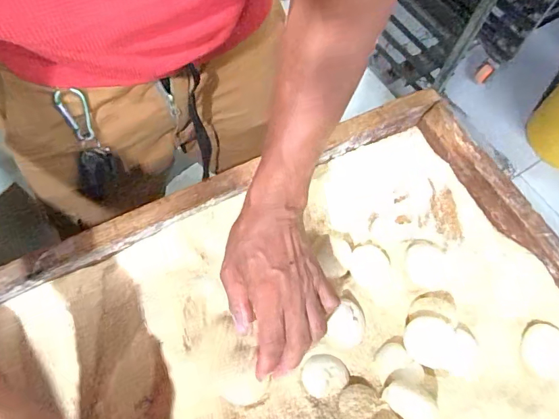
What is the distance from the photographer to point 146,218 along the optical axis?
432 mm

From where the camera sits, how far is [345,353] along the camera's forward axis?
1.366ft

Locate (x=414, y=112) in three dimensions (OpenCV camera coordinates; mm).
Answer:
(169, -122, 524)

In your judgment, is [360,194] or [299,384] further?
[360,194]

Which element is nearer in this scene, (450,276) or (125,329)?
(125,329)

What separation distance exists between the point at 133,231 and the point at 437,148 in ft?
1.269

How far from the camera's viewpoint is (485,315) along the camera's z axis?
0.461 meters

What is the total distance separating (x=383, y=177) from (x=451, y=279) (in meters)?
0.147

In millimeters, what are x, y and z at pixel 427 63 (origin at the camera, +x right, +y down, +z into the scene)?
(433, -427, 1216)

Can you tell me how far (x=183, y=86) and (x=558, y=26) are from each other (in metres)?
1.850

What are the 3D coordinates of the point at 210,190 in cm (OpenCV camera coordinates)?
(-7.4, -2.1, 45.2)

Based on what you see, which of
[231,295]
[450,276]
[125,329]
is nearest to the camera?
[231,295]

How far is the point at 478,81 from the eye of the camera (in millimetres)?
1394

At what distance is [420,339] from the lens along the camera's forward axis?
0.419 metres

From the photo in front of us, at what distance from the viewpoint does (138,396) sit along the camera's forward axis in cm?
40.9

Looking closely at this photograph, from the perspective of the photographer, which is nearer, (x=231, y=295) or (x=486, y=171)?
(x=231, y=295)

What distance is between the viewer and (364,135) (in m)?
0.501

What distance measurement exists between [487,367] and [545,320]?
3.50 inches

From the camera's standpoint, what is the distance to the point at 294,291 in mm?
356

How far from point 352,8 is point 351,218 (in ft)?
0.872

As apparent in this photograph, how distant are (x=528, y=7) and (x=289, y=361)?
4.393ft

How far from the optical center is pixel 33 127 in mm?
455

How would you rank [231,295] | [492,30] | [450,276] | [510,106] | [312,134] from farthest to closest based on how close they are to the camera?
[510,106], [492,30], [450,276], [231,295], [312,134]
